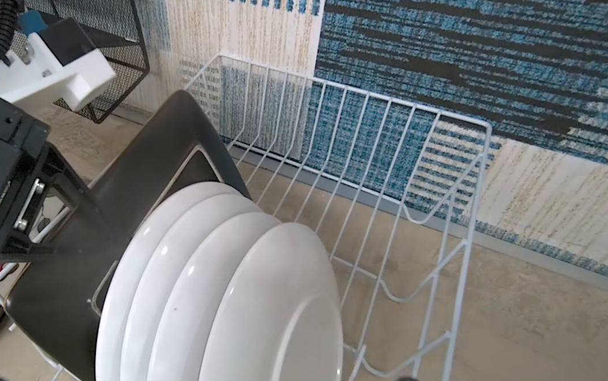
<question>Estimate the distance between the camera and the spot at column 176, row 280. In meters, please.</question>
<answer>0.202</answer>
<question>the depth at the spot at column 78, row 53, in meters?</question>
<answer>0.213</answer>
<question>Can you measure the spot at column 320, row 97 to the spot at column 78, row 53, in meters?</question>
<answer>0.331</answer>
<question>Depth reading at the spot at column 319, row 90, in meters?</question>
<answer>0.502</answer>
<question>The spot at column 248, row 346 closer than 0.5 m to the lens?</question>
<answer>yes</answer>
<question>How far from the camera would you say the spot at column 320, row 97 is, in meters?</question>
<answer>0.506</answer>
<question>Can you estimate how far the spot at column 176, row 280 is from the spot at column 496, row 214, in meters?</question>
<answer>0.438</answer>
